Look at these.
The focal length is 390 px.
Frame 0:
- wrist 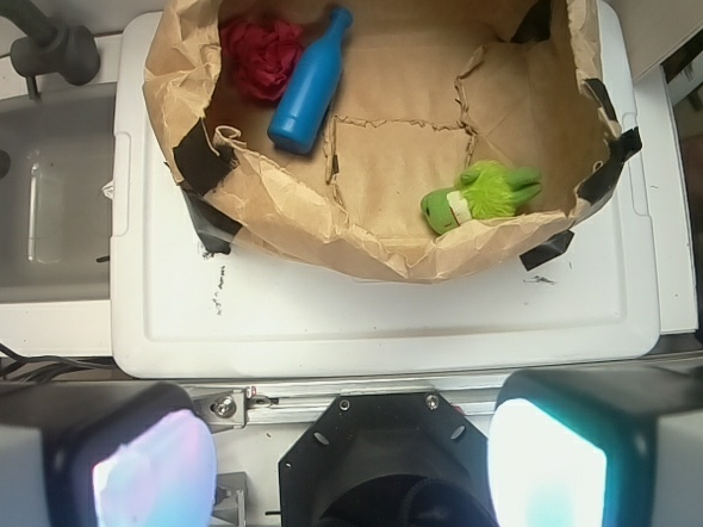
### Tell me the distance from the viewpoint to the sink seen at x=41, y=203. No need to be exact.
30 cm

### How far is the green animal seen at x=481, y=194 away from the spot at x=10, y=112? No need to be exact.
40 cm

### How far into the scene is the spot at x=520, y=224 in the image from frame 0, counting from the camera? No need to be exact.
18 cm

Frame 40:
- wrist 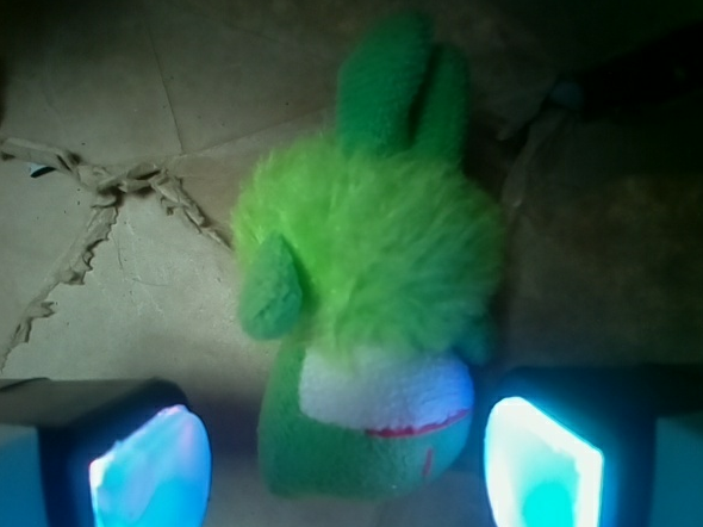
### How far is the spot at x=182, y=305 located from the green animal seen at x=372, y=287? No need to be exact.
5 cm

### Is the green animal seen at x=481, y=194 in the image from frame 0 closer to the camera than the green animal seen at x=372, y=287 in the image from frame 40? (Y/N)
N

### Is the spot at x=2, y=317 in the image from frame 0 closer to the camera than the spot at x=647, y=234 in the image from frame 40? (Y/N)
N

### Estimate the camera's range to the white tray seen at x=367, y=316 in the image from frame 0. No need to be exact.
29 cm

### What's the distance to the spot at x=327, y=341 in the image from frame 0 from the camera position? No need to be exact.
28 cm

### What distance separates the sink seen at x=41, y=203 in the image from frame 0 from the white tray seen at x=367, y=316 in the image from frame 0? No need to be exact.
28 cm

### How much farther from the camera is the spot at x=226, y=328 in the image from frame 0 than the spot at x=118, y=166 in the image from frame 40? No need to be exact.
19 cm

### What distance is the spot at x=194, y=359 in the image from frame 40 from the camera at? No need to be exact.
9 cm

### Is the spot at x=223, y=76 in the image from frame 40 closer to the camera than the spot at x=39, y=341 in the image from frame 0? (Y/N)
Y

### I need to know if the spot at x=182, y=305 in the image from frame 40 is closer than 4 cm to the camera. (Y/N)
N

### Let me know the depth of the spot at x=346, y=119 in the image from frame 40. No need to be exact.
6 cm

